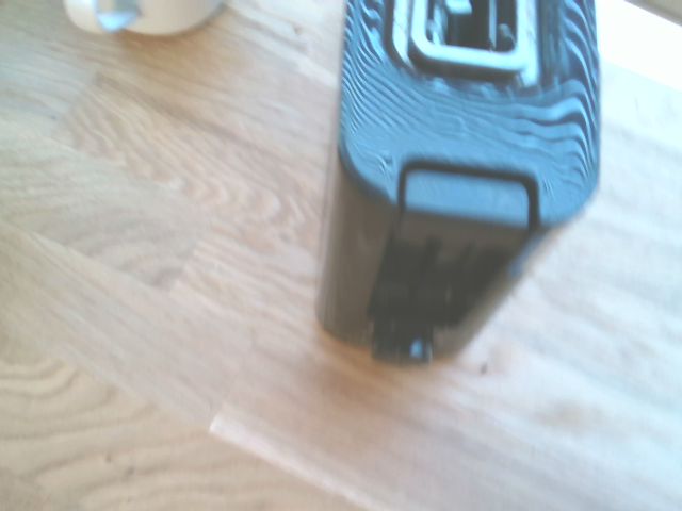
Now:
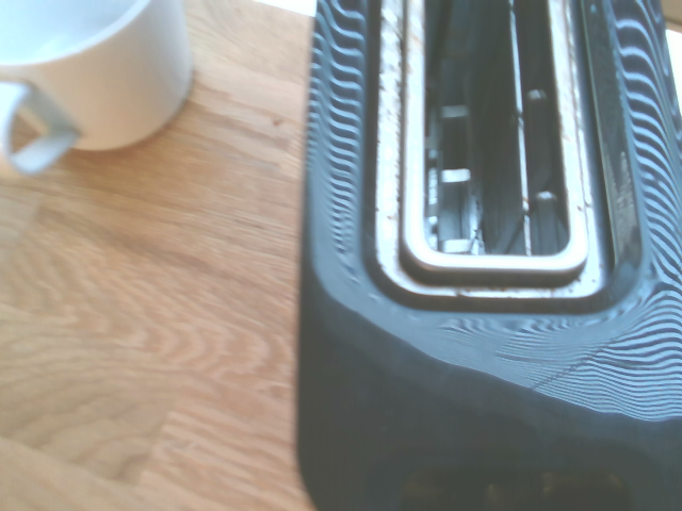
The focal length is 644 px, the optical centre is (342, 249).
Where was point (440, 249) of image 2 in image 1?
[435, 52]
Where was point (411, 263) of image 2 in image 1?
[416, 55]
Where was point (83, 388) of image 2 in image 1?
[129, 216]
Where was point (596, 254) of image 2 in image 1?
[534, 64]
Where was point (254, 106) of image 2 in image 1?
[280, 15]
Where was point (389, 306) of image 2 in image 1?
[400, 76]
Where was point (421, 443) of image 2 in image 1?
[414, 149]
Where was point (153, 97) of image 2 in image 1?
out of view
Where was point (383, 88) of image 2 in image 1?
out of view
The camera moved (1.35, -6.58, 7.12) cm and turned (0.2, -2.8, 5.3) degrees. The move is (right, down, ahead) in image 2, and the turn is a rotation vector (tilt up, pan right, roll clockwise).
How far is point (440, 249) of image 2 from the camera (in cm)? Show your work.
Same point in image 1: (435, 52)
Lens distortion: small
Corrected for the turn = (435, 52) rotated by (-0.2, 2.8, -5.3) degrees = (449, 44)
Shift in y = 44 − 249 = -205 px
Pixels from centre = 44 − 249 = -205 px
Depth = (focal length × move down − pixels from centre × move ahead) / shift = (644 × (-6.58) − (-205) × 7.12) / (-205) = (-4237.52 − (-1459.6)) / (-205) = -2777.92 / (-205) = 13.6 cm
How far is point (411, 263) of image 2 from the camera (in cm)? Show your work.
Same point in image 1: (416, 55)
Lens distortion: small
Corrected for the turn = (416, 55) rotated by (-0.2, 2.8, -5.3) degrees = (430, 49)
Shift in y = 49 − 263 = -214 px
Pixels from centre = 49 − 249 = -200 px
Depth = (focal length × move down − pixels from centre × move ahead) / shift = (644 × (-6.58) − (-200) × 7.12) / (-214) = (-4237.52 − (-1424)) / (-214) = -2813.52 / (-214) = 13.1 cm
